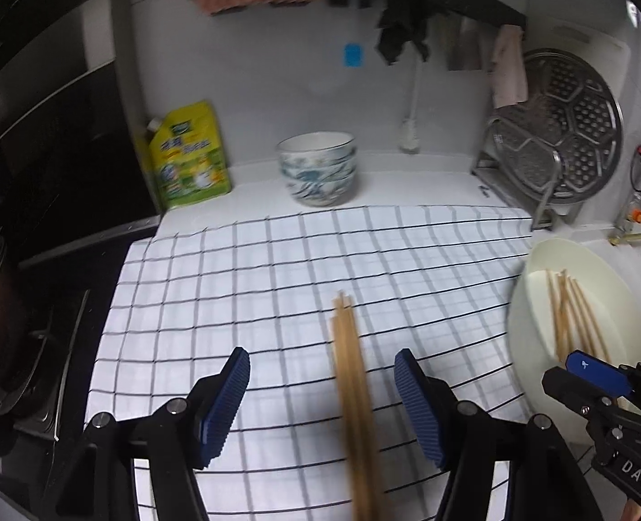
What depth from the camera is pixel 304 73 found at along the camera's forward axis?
39.1 centimetres

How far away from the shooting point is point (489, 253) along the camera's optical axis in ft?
1.213

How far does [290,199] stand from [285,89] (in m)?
0.199

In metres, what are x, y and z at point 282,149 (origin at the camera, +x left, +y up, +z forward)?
(0.059, 0.176, 0.408)

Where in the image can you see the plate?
[531, 295]

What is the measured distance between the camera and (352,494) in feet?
0.539

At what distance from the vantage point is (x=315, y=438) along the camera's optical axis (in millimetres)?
203

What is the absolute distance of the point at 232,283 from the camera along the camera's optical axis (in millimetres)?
325

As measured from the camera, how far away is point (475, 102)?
456 millimetres

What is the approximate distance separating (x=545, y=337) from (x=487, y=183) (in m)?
0.406

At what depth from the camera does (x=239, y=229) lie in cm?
37.8

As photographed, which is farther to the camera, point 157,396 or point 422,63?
point 422,63

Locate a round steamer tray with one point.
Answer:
(558, 128)

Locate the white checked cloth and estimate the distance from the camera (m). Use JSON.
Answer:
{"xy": [255, 295], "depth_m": 0.313}

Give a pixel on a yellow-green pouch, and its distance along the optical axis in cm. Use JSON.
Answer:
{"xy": [190, 155], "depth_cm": 42.1}

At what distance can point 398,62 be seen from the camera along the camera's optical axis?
38.9 cm

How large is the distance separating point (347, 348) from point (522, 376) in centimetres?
19.2

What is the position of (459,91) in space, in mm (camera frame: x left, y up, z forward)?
(-281, 353, 437)

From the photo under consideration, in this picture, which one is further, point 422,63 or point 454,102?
point 454,102

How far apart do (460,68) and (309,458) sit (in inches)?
24.43

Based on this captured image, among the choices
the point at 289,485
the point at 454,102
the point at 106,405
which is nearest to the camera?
the point at 289,485
